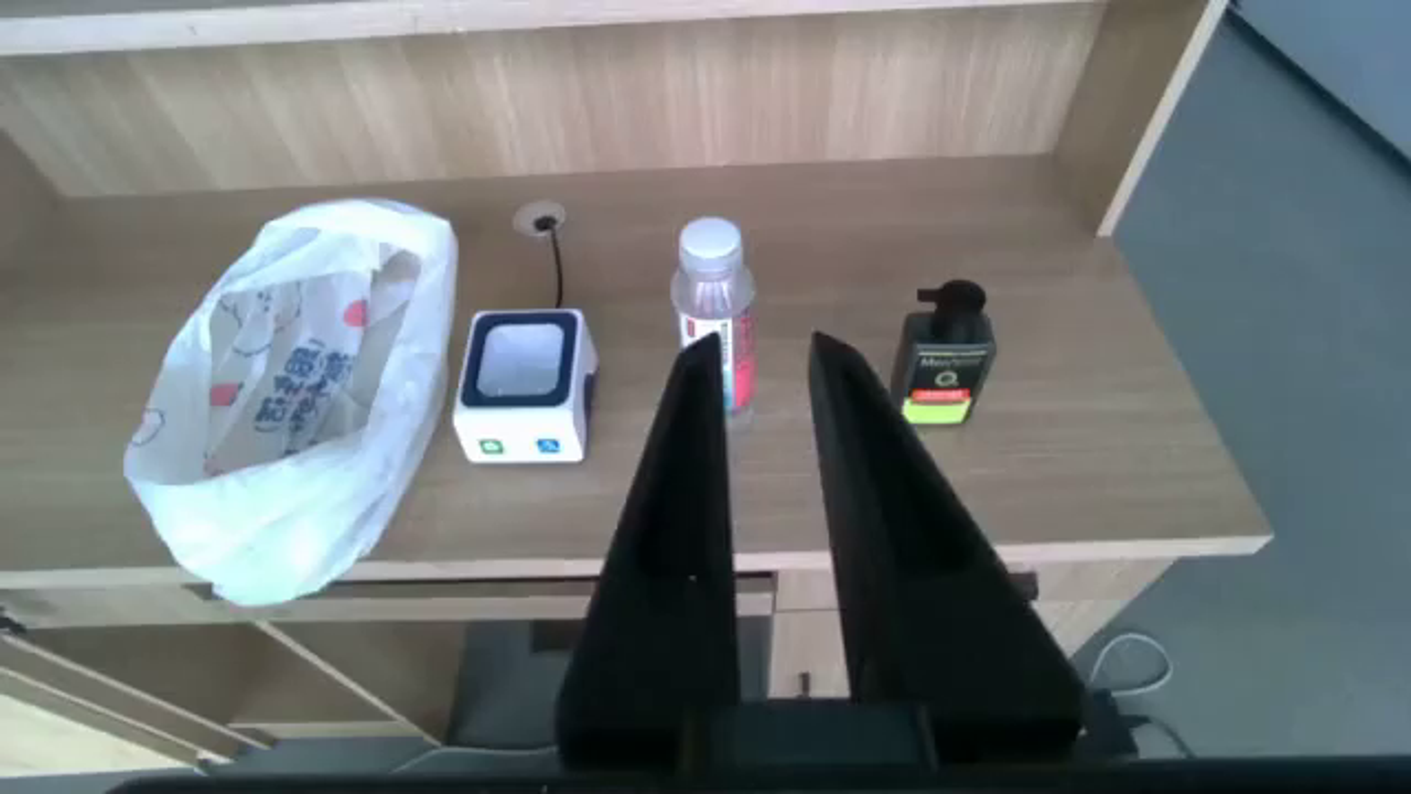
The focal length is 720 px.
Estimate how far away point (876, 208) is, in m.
0.766
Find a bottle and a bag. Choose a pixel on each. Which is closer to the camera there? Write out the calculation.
Bottle: pixel (713, 283), depth ~ 45.4 cm
Bag: pixel (292, 415), depth ~ 61.2 cm
Depths: 45.4 < 61.2
Closer to the camera: bottle
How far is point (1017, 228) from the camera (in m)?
0.740
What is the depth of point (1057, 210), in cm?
75.7
